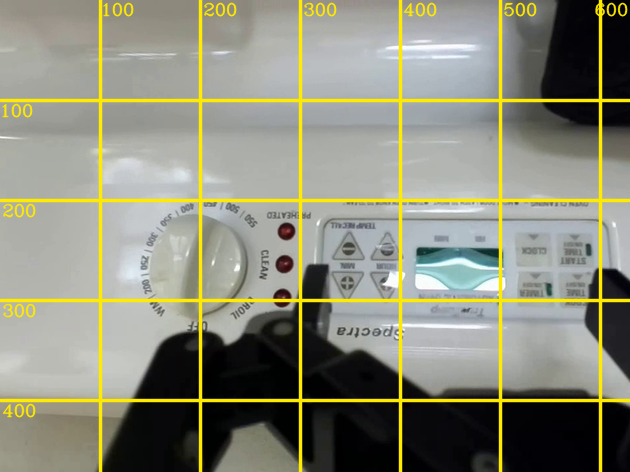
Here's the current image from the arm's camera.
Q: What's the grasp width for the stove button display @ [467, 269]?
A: For the stove button display @ [467, 269], the width is 2.2 cm.
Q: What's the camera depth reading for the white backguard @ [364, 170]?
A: Seen from the camera, the white backguard @ [364, 170] lies at a depth of 26.1 cm.
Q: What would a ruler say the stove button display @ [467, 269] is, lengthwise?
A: Judging from the image, the stove button display @ [467, 269] is about 4.4 cm long.
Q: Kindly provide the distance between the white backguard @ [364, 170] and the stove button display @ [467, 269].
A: Taking depth into account, the white backguard @ [364, 170] and the stove button display @ [467, 269] are 7.6 cm apart.
